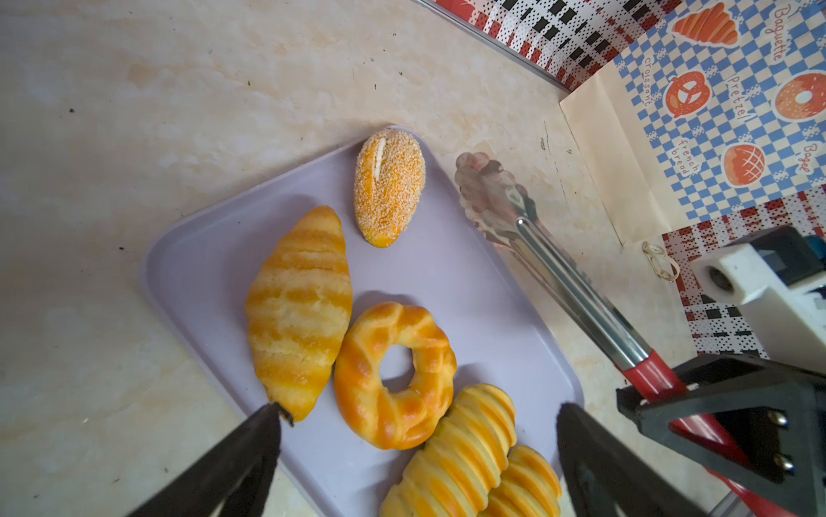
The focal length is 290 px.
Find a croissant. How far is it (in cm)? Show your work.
Position in the image: (299, 308)
Edges: (249, 290), (348, 327)
Apparent size = sqrt((348 - 249)^2 + (327 - 290)^2) = 106 px
Physical size: about 6.8 cm
Depth = focal length * physical size / apparent size = 290 * 6.8 / 106 = 18.6 cm
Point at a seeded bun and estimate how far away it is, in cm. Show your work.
Position in the image: (388, 188)
Edges: (381, 247), (395, 130)
Apparent size = sqrt((395 - 381)^2 + (247 - 130)^2) = 118 px
Physical size: about 10.0 cm
Depth = focal length * physical size / apparent size = 290 * 10.0 / 118 = 24.6 cm
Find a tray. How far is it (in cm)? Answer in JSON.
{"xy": [469, 277], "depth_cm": 32.1}
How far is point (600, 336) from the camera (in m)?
0.197
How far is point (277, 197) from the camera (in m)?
0.238
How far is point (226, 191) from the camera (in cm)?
22.2
